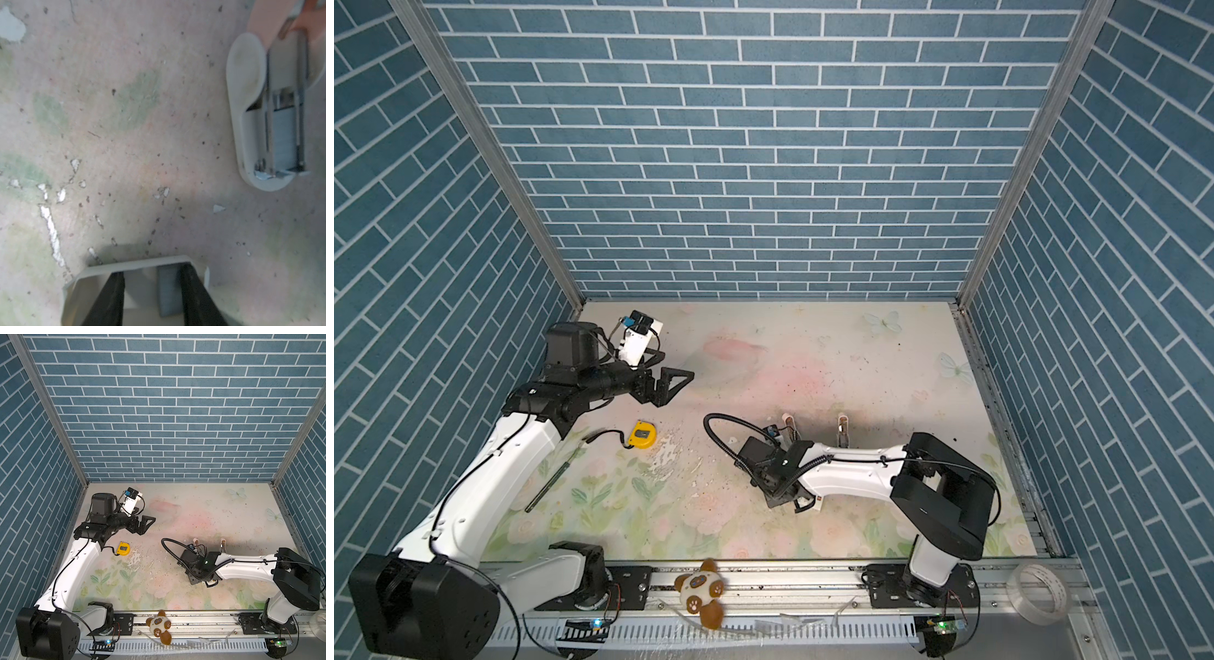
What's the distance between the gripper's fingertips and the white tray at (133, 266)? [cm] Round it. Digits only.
1
